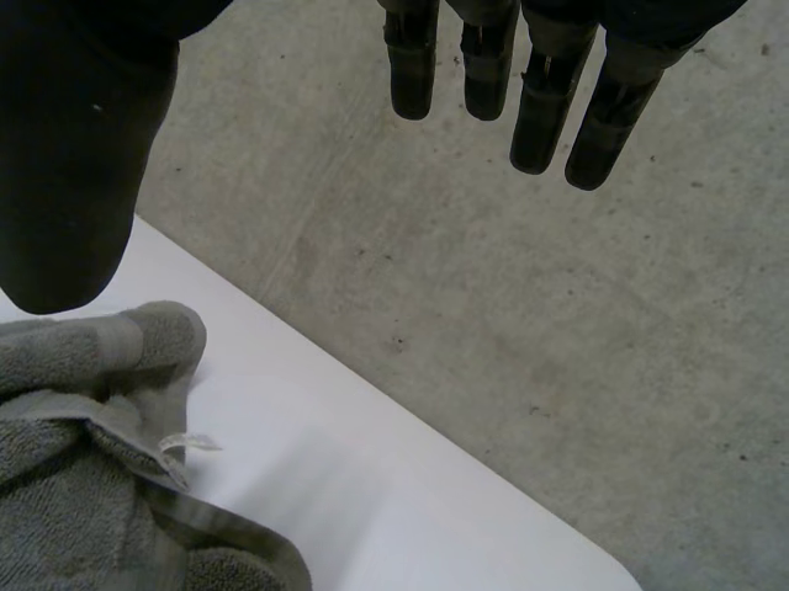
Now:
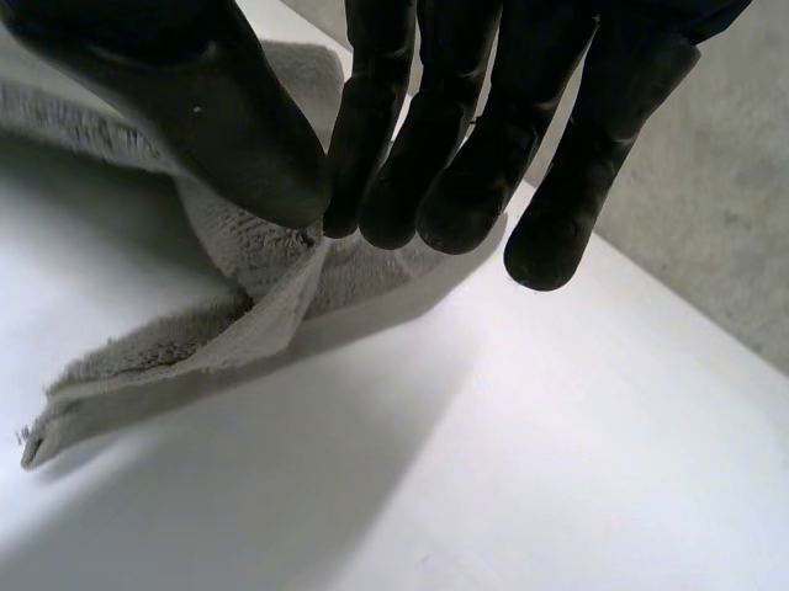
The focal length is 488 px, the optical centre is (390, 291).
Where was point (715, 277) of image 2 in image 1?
[530, 460]
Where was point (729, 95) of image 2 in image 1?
[514, 309]
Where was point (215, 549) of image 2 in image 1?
out of view
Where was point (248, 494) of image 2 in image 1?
out of view
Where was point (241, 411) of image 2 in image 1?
out of view
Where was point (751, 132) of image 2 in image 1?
[535, 339]
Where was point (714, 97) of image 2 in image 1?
[503, 311]
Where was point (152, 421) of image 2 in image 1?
out of view
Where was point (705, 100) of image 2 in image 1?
[498, 312]
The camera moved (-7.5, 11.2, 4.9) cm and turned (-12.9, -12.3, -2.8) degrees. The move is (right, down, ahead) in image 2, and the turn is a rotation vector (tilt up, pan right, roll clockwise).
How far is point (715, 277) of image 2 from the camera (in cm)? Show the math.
In image 1: (530, 460)
Lens distortion: small
Without the rotation = (530, 460) rotated by (12.9, 12.3, 2.8) degrees = (635, 362)
Parallax in y = 362 - 277 = 85 px
Pixels from centre = 362 - 291 = 71 px
Depth = (focal length × move down - pixels from centre × move ahead) / parallax = (488 × 11.2 - 71 × 4.9) / 85 = (5465.6 - 347.9) / 85 = 5117.7 / 85 = 60.2 cm
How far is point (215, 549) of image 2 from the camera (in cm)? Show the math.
In image 1: out of view, so can't triangulate
Depth ≈ 14.7 cm
